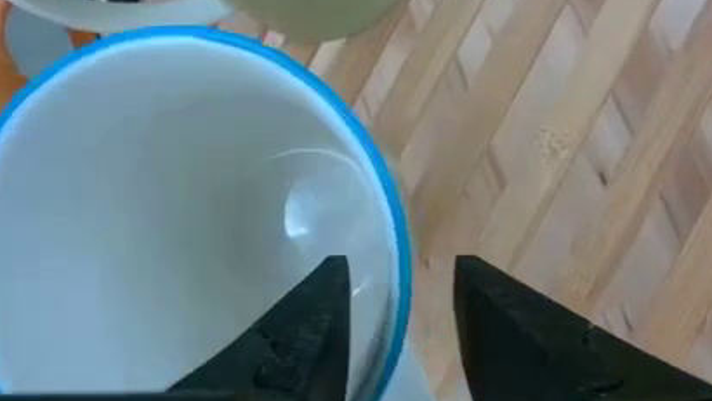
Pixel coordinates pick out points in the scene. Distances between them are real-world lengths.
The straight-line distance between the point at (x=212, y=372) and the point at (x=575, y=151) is 127 millimetres.
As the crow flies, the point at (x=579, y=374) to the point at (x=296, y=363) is 32 millimetres.
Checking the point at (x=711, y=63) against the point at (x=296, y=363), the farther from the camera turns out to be the point at (x=711, y=63).
